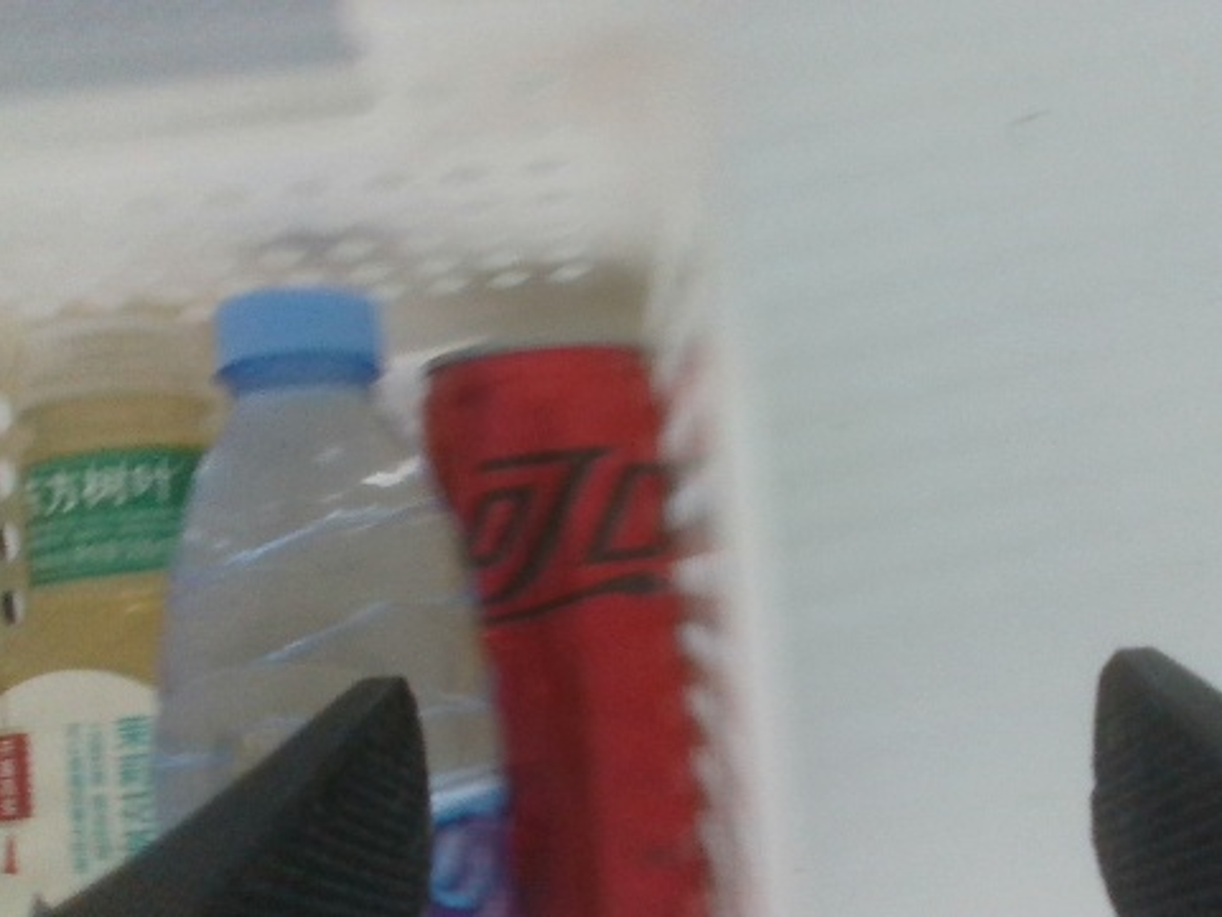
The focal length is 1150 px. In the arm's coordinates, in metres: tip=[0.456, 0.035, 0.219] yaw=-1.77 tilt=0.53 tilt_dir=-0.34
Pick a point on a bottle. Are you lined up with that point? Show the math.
Bottle: pixel (316, 599)
Going straight down, the gripper lands at: (701, 690)
Offset right in the picture ≈ -0.071 m
Offset up in the picture ≈ 0.022 m
Picture right, in the arm's axes = (cos(yaw), sin(yaw)) = (cos(-1.77), sin(-1.77)) = (-0.198, -0.980)
Picture up, in the arm's axes = (-sin(yaw), cos(yaw)) = (0.980, -0.198)
Move = offset right × picture right + offset up × picture up = -0.071 × (-0.198, -0.980) + 0.022 × (0.980, -0.198) = (0.036, 0.065) m
Target = tip + move = (0.456, 0.035) + (0.036, 0.065) = (0.492, 0.100) m
Distance to move = √(0.036² + 0.065²) = 0.074 m
Lined up (within 0.02 m)? 0.074 ≥ 0.02, so no
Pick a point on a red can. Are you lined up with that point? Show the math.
Red can: pixel (543, 416)
Going straight down, the gripper lands at: (701, 690)
Offset right in the picture ≈ -0.035 m
Offset up in the picture ≈ 0.061 m
Picture right, in the arm's axes = (cos(yaw), sin(yaw)) = (cos(-1.77), sin(-1.77)) = (-0.198, -0.980)
Picture up, in the arm's axes = (-sin(yaw), cos(yaw)) = (0.980, -0.198)
Move = offset right × picture right + offset up × picture up = -0.035 × (-0.198, -0.980) + 0.061 × (0.980, -0.198) = (0.067, 0.022) m
Target = tip + move = (0.456, 0.035) + (0.067, 0.022) = (0.523, 0.057) m
Distance to move = √(0.067² + 0.022²) = 0.071 m
Lined up (within 0.02 m)? 0.071 ≥ 0.02, so no
